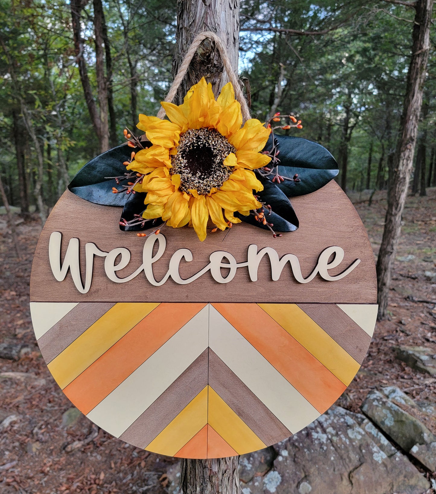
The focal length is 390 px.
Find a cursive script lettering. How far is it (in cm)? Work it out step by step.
Location: (176, 261)
Edge pixels: (51, 261), (356, 263)
Span in pixels = √((356 - 51)² + (263 - 261)²) = 305 px
Actual span ≈ 39.4 cm
Depth = focal length · actual span / span in pixels = 390 · 39.4 / 305 = 50.4 cm
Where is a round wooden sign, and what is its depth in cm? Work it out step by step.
Location: (203, 324)
Edge pixels: (35, 327), (373, 319)
Span in pixels = √((373 - 35)² + (327 - 319)²) = 338 px
Actual span ≈ 44.2 cm
Depth = focal length · actual span / span in pixels = 390 · 44.2 / 338 = 51.0 cm
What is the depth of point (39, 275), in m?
0.506
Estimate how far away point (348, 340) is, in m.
0.518
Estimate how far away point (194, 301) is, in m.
0.506
